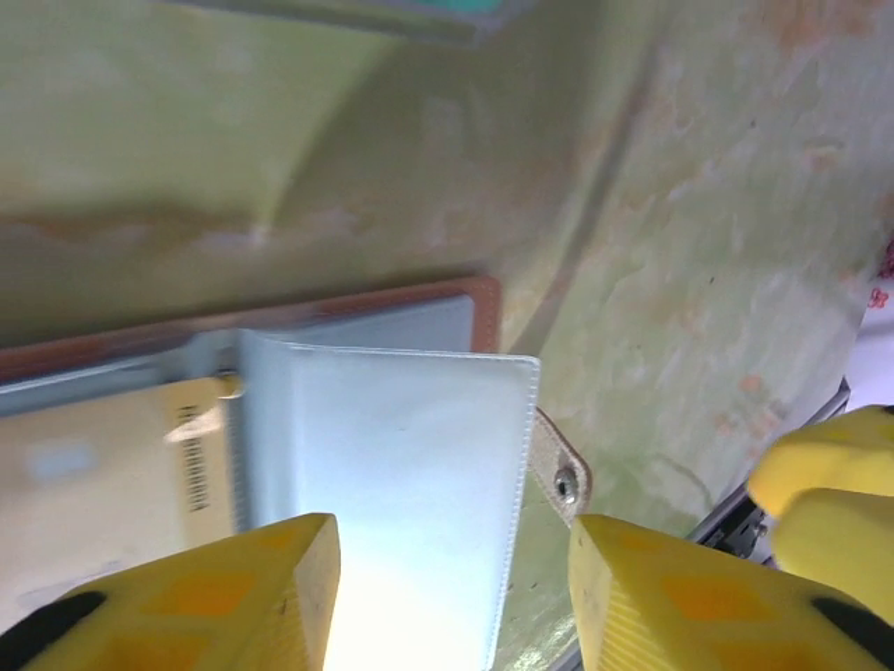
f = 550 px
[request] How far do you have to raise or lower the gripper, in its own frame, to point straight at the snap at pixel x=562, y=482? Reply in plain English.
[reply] The TCP, moving up or down in the gripper frame to center on the snap at pixel x=562, y=482, needs to go 4.0 centimeters down.
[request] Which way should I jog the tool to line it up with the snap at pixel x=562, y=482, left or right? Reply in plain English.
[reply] The side of the gripper that the snap at pixel x=562, y=482 is on is the right.
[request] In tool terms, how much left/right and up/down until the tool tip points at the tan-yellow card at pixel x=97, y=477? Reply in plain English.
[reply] Depth aside, aligning with the tan-yellow card at pixel x=97, y=477 needs a move of 6.4 centimeters to the left and 0.2 centimeters up.
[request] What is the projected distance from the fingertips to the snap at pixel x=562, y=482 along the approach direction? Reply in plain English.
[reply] To be level with the snap at pixel x=562, y=482, the gripper must still advance 4.8 centimeters.
